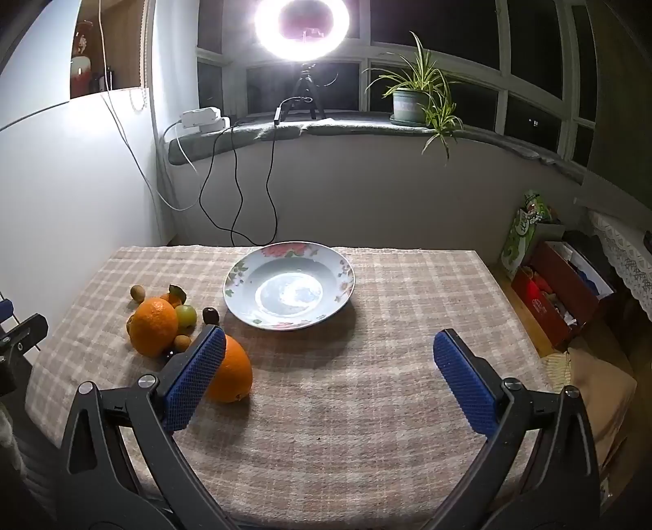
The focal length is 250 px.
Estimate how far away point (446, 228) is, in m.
0.74
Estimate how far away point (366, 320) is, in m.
0.31
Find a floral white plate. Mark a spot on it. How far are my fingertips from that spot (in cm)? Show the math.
Where the fingertips would meet: at (330, 326), depth ≈ 12.9 cm
Floral white plate: at (284, 285), depth ≈ 35.8 cm
Ahead = object depth − fingertip depth = 35.8 − 12.9 = 22.9 cm
Right of the fingertips ≈ -6.5 cm
Down from the fingertips ≈ 0.5 cm
Total distance = √(ahead² + right² + down²) = √(22.9² + (-6.5)² + 0.5²) = 23.8 cm
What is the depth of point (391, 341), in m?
0.28
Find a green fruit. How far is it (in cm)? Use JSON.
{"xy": [186, 313], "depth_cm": 28.5}
